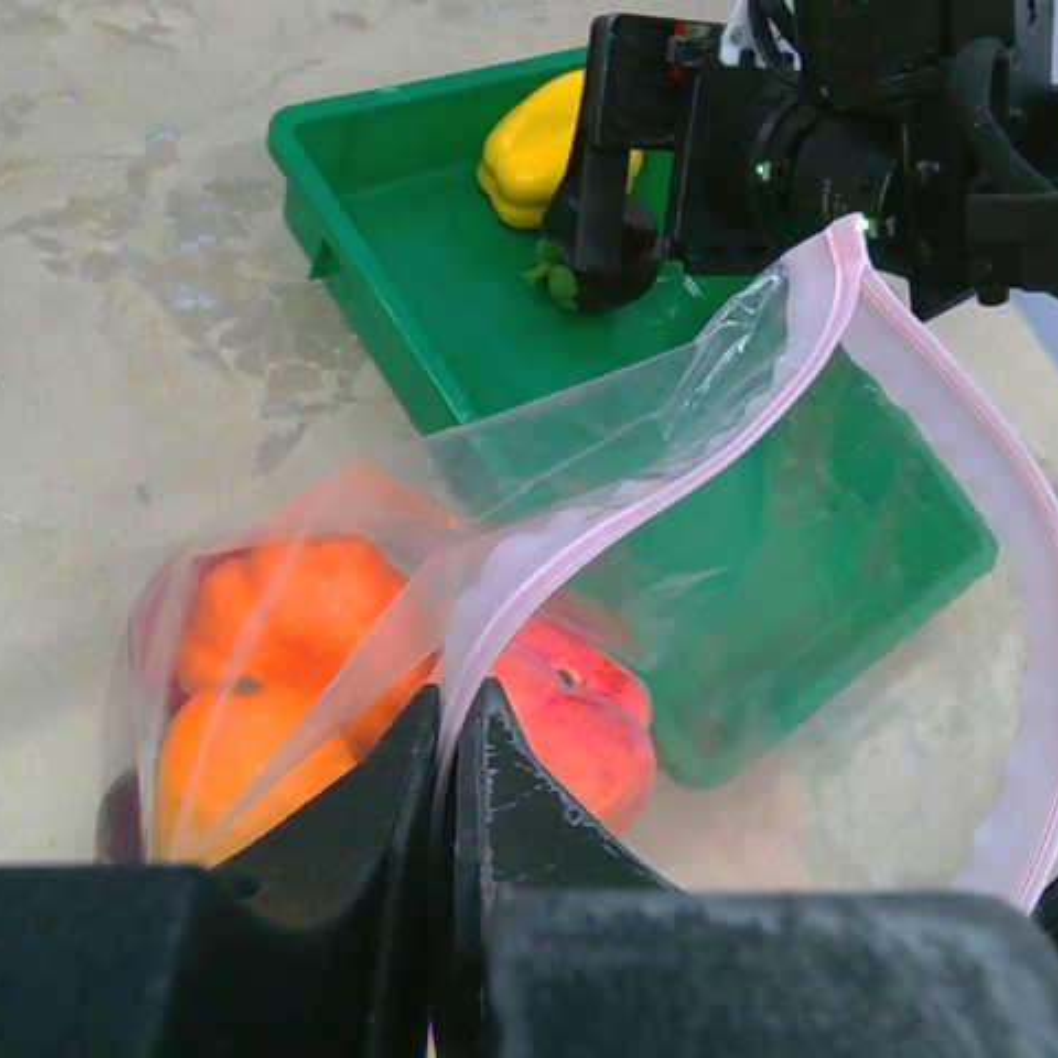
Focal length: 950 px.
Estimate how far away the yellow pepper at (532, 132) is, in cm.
50.4
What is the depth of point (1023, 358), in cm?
68.5
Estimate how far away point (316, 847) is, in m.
0.081
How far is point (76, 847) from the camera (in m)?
0.354
